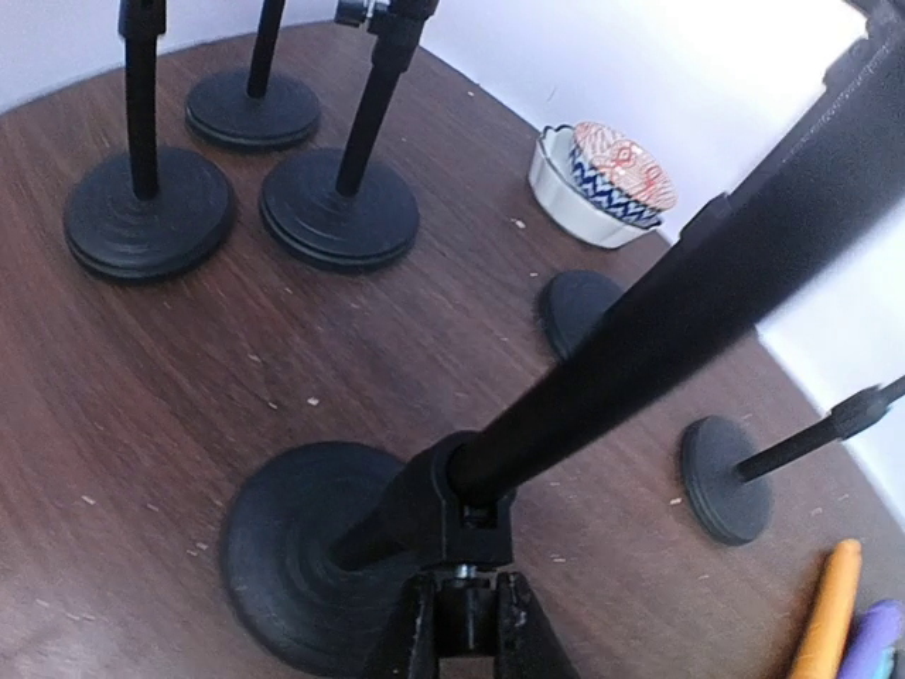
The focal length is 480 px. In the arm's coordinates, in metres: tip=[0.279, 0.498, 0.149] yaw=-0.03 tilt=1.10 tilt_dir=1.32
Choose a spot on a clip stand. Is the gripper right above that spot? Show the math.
Clip stand: at (149, 215)
Spot straight below the gripper: (467, 593)
Error right in the image ≈ -0.153 m
Error up in the image ≈ 0.186 m
Image right, in the arm's axes = (cos(yaw), sin(yaw)) = (cos(-0.03), sin(-0.03)) = (1.000, -0.030)
Image up, in the arm's axes = (-sin(yaw), cos(yaw)) = (0.030, 1.000)
Move = error right × image right + error up × image up = -0.153 × (1.000, -0.030) + 0.186 × (0.030, 1.000) = (-0.147, 0.191) m
Goal = tip + move = (0.279, 0.498) + (-0.147, 0.191) = (0.132, 0.689) m
Distance to move = √((-0.147)² + 0.191²) = 0.241 m
Lined up (within 0.02 m)? 0.241 ≥ 0.02, so no
